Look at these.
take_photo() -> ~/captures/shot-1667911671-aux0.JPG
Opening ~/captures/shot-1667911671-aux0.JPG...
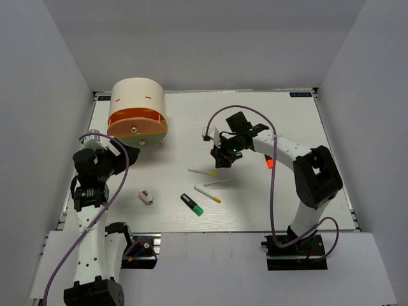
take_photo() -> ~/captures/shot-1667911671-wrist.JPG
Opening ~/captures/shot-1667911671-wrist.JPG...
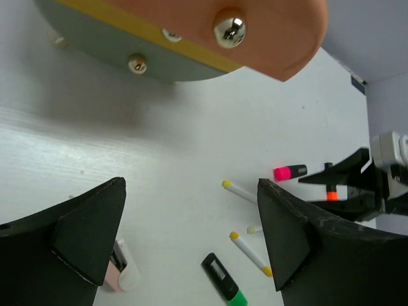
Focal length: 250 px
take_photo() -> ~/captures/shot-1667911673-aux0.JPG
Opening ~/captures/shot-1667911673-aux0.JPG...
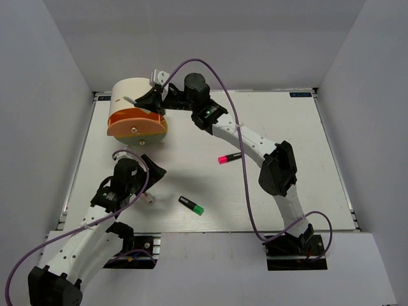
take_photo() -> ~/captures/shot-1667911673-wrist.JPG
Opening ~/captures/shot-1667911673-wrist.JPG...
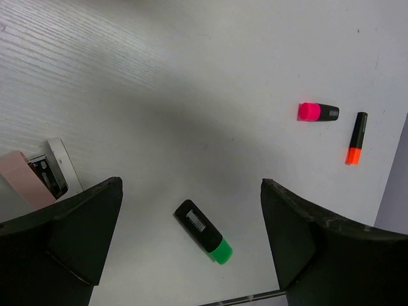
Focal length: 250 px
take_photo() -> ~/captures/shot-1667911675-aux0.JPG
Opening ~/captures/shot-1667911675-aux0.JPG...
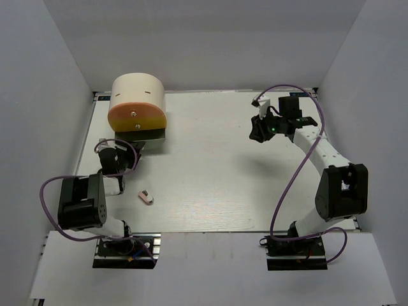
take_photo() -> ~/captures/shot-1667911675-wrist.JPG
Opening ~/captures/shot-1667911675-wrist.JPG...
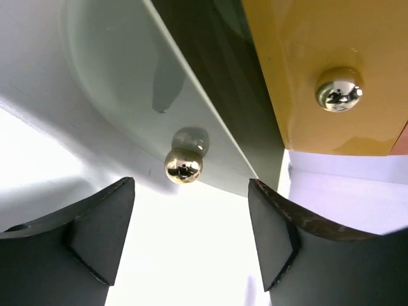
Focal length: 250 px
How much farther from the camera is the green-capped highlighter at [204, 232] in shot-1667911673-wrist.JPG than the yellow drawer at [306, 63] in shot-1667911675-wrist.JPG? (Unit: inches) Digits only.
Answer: 6.2
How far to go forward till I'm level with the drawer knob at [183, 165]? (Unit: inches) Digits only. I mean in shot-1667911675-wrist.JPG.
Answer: 0.2
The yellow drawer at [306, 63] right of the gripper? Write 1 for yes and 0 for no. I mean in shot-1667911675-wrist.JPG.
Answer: 1
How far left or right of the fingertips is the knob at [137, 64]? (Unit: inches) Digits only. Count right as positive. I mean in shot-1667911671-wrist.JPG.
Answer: -2.6
